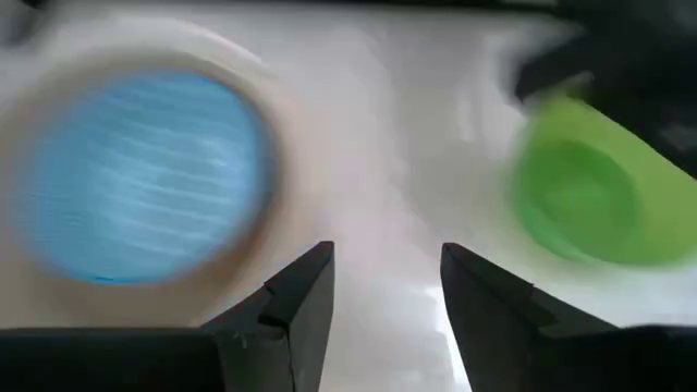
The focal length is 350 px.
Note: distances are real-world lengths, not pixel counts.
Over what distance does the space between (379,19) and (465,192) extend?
0.20 meters

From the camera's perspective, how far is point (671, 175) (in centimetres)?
26.7

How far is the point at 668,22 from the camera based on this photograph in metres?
0.12

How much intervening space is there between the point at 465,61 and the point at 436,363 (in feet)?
0.85

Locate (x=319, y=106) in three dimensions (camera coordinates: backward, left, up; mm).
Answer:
(-309, 25, 80)

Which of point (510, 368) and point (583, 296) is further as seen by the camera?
point (583, 296)

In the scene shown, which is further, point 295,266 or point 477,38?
point 477,38

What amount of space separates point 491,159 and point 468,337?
23.4cm

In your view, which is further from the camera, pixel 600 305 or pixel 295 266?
pixel 600 305

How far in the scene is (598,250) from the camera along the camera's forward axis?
258mm

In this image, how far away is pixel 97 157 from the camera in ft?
0.71

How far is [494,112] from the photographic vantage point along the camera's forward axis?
12.06 inches

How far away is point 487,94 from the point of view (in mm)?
314

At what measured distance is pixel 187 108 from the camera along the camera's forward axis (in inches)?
9.21

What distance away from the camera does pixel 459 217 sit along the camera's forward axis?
0.27m

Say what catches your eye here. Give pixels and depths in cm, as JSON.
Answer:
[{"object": "green bowl", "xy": [572, 201], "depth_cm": 27.1}]

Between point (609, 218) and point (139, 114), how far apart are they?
1.130 ft

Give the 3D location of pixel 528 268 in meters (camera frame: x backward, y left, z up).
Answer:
(-0.256, -0.131, -0.052)
